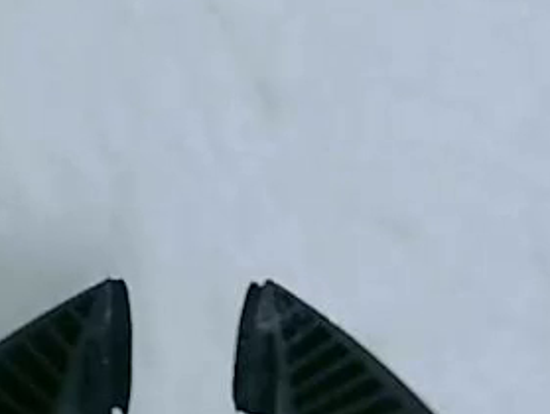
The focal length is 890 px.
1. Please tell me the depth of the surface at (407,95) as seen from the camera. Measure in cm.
17
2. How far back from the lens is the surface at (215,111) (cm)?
17
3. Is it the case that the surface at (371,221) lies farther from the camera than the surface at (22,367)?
Yes
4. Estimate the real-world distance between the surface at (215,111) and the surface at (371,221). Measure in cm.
4
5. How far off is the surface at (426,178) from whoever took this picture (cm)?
17
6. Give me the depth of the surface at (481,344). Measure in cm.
17
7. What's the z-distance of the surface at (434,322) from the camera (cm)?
17
